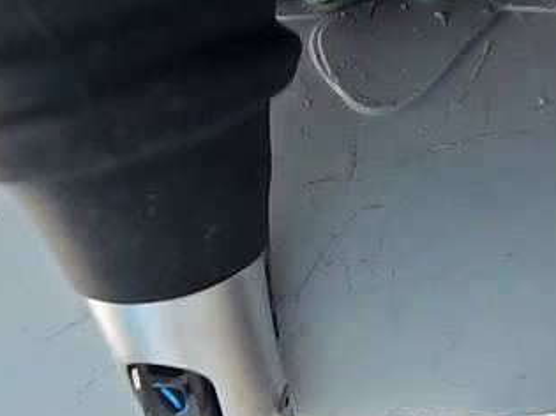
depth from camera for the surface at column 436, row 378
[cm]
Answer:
8.9 cm or so.
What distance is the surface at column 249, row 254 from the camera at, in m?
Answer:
Estimated at 0.069 m.
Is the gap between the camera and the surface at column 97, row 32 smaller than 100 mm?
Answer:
Yes
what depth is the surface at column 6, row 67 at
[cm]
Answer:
Depth: 5.2 cm.
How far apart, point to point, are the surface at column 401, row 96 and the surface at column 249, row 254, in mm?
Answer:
About 35 mm.
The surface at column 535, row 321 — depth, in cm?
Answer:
Close to 8.6 cm.
